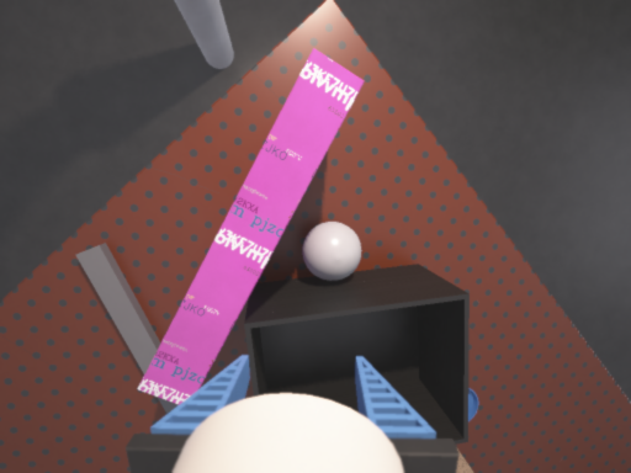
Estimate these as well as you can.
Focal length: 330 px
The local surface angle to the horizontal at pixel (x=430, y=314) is 90 degrees.
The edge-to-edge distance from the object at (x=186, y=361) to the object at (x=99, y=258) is 2.8 centimeters.
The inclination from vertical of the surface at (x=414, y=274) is 0 degrees.
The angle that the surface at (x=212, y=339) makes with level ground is 0 degrees.
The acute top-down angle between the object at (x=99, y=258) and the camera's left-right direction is 69 degrees.
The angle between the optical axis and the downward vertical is 13 degrees.
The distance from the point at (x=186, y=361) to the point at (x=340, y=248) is 15.0 centimeters.
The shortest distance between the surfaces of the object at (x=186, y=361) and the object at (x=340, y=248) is 3.2 centimeters.
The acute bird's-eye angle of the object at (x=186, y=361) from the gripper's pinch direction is 61 degrees.
